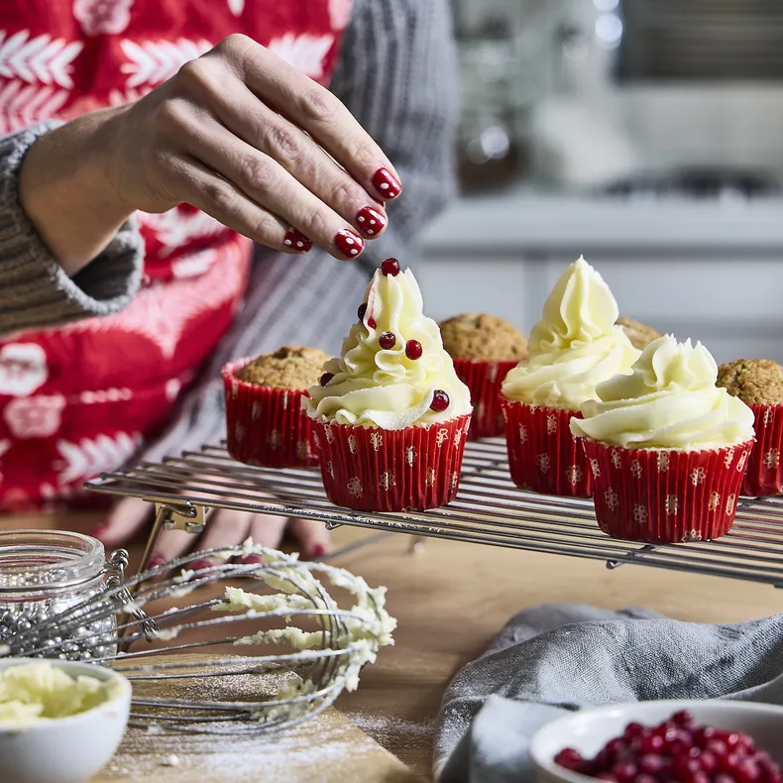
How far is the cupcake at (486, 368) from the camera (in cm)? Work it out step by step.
Edges: (467, 313), (502, 435)
Real size ≈ 6.3 cm
Apparent size = √((502 - 467)² + (435 - 313)²) = 127 px
Focal length ≈ 2210 px
Distance = focal length × real size / apparent size = 2210 × 6.3 / 127 = 109.6 cm
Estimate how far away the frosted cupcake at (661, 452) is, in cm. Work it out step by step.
Edges: (664, 335), (664, 544)
Real size ≈ 8.5 cm
Apparent size = 544 - 335 = 209 px
Distance = focal length × real size / apparent size = 2210 × 8.5 / 209 = 89.9 cm
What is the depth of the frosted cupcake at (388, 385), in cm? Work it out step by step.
Edges: (383, 261), (437, 507)
Real size ≈ 10.8 cm
Apparent size = √((437 - 383)² + (507 - 261)²) = 252 px
Distance = focal length × real size / apparent size = 2210 × 10.8 / 252 = 94.7 cm
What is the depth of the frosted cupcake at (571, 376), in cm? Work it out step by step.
Edges: (598, 272), (523, 488)
Real size ≈ 10.4 cm
Apparent size = √((598 - 523)² + (488 - 272)²) = 229 px
Distance = focal length × real size / apparent size = 2210 × 10.4 / 229 = 100.4 cm
